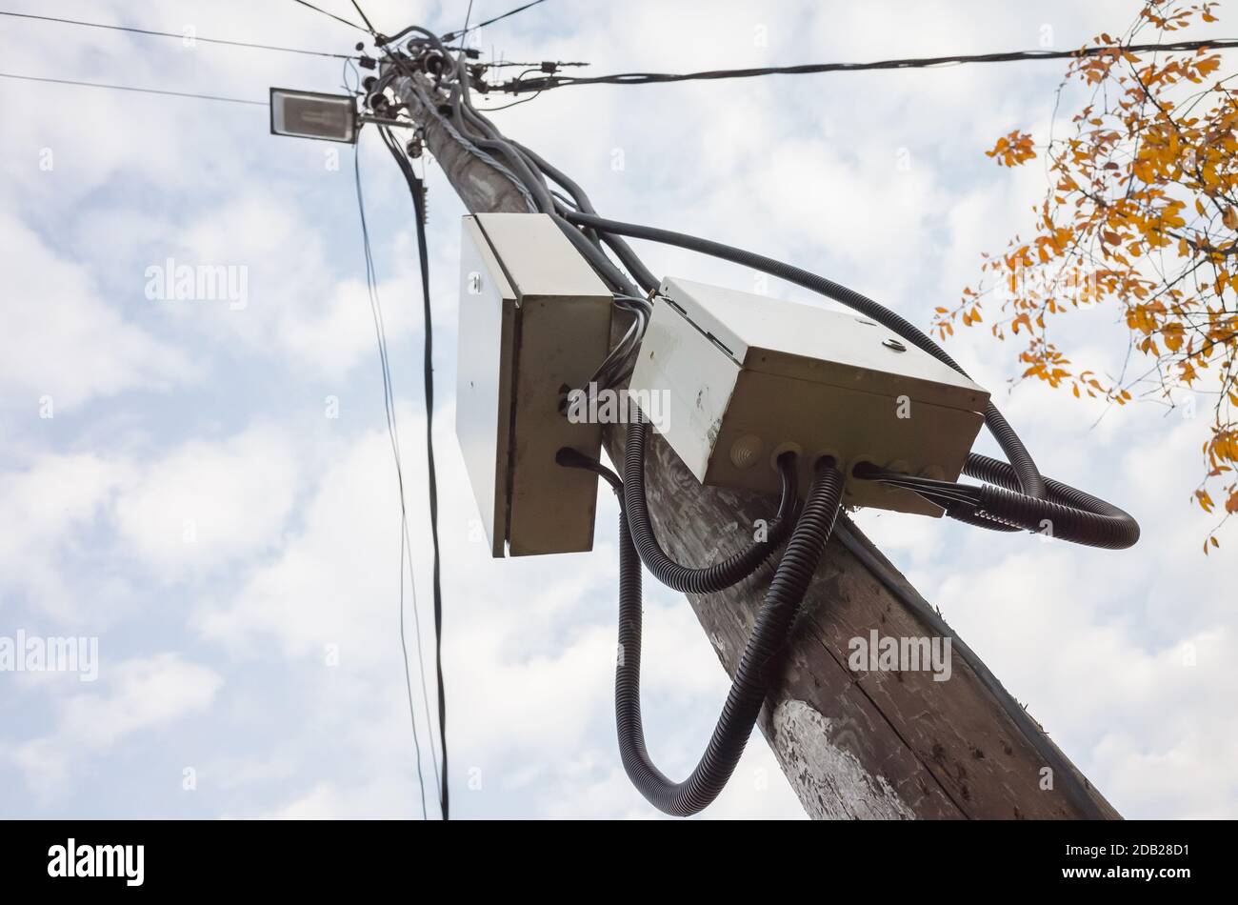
<question>What's the camera depth reading for point 718,419? Roughly is fine. Answer in a sentence.</question>
<answer>The estimated depth of point 718,419 from the camera is 1.5 m.</answer>
<question>Distance of the box lid @ 820,344 from the lens? Roughly is fine. Answer in a sentence.</question>
<answer>From the lens, the box lid @ 820,344 is about 1.5 m away.</answer>
<question>What is the Euclidean distance between the white metal box @ 799,393 and the box lid @ 820,344? Roughly is fine. Answer in a sentence.</question>
<answer>In the real scene, the white metal box @ 799,393 and the box lid @ 820,344 are separated by 0.1 m, point to point.</answer>
<question>Work out how far the white metal box @ 799,393 is from the camera's viewpoint. Roughly is fine. Answer in a sentence.</question>
<answer>From the viewpoint of this photo, the white metal box @ 799,393 is 1.5 m away.</answer>
<question>What is the distance between the camera and point 888,613? Roughly is fine. Tell me briefly.</question>
<answer>Point 888,613 lies at roughly 1.4 m from the camera.</answer>
